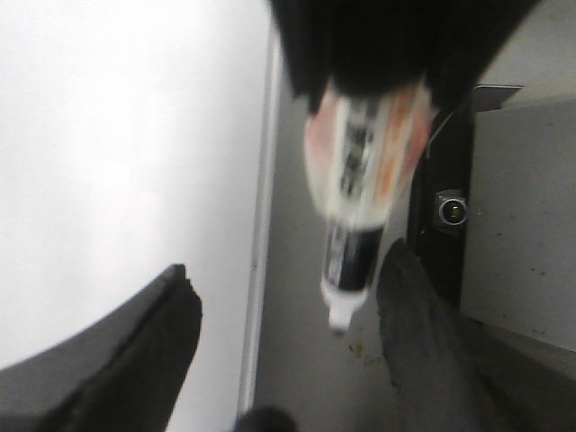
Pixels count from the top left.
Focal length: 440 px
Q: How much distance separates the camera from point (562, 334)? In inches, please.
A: 21.3 inches
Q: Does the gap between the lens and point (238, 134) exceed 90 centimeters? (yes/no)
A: No
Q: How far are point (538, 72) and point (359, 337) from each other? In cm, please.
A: 73.7 centimeters
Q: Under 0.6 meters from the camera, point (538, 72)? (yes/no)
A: No
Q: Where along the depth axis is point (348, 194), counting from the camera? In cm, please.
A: 9.5 centimeters
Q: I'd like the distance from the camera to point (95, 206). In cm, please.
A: 28.8 centimeters
